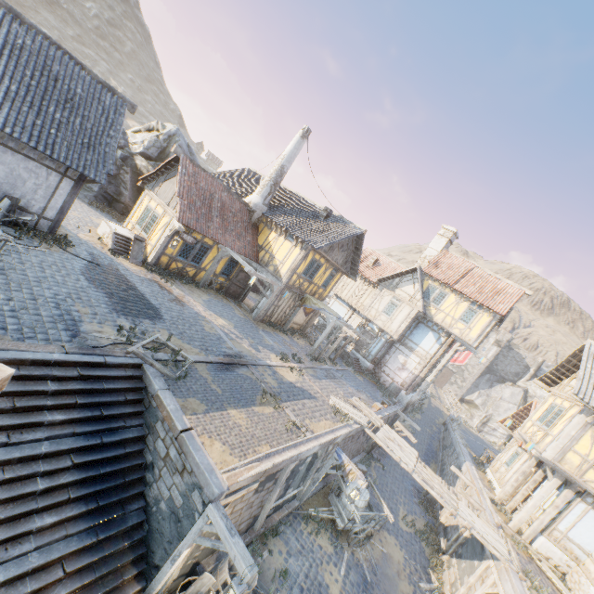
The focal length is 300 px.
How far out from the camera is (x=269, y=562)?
30.4 ft

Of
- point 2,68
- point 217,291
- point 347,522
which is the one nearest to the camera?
point 2,68

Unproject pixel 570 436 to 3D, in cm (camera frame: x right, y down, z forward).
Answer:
(1239, 633, 1346)

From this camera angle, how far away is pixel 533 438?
15406 mm

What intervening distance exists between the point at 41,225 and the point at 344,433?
14465 mm

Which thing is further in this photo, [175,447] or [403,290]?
[403,290]

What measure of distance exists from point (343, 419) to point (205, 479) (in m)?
8.49

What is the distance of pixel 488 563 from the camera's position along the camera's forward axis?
38.9ft

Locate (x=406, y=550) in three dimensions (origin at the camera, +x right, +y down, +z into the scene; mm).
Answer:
(5155, 11899, 13922)

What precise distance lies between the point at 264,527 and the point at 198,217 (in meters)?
13.9

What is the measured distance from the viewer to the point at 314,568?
10070 millimetres

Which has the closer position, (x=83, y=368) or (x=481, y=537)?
(x=83, y=368)

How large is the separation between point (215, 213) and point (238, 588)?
1568 centimetres

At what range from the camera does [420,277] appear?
24828 mm

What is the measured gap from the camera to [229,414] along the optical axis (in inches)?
349

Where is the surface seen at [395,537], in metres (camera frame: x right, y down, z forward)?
(4.74, 11.56, 14.25)

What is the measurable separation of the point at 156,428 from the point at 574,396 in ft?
55.9

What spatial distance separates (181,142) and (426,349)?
24.9 meters

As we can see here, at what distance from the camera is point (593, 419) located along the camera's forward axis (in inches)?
520

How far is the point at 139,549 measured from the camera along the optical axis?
22.3 ft

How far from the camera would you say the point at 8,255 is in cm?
888

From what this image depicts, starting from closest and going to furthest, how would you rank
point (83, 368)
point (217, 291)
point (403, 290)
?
point (83, 368), point (217, 291), point (403, 290)

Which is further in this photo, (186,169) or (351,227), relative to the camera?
(351,227)
